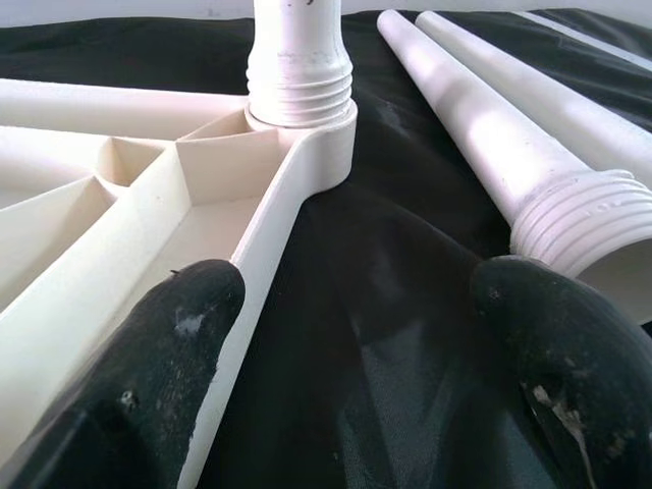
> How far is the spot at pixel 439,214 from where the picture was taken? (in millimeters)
213 mm
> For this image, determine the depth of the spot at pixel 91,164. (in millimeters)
201 mm
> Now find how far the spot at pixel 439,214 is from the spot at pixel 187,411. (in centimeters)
17.0 cm
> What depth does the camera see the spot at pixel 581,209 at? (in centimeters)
13.6 cm
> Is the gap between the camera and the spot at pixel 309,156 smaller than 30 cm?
yes
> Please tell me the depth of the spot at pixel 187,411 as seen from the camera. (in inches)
2.8 in
